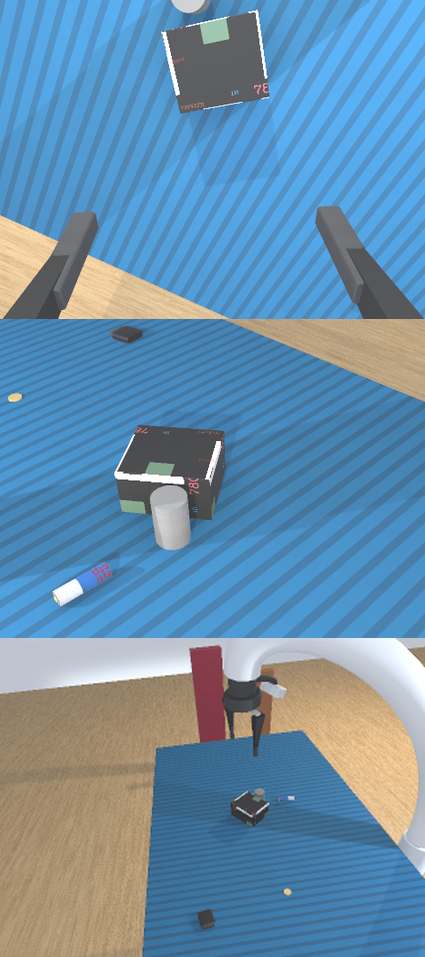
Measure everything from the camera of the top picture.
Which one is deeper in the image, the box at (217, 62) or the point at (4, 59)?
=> the point at (4, 59)
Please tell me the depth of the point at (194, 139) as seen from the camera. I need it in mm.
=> 414 millimeters
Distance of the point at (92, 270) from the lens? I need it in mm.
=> 1514 millimeters
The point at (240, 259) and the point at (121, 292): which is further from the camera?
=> the point at (121, 292)
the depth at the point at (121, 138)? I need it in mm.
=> 422 millimeters
